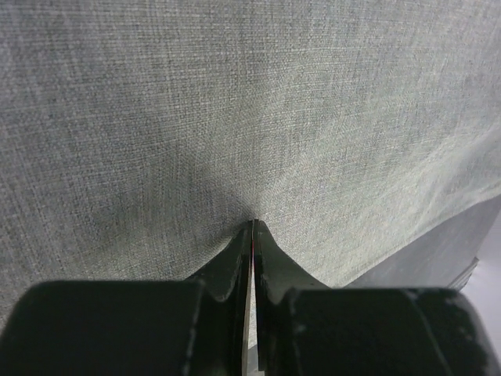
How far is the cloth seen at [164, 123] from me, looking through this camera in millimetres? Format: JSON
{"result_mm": 100}
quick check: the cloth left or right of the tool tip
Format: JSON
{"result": "left"}
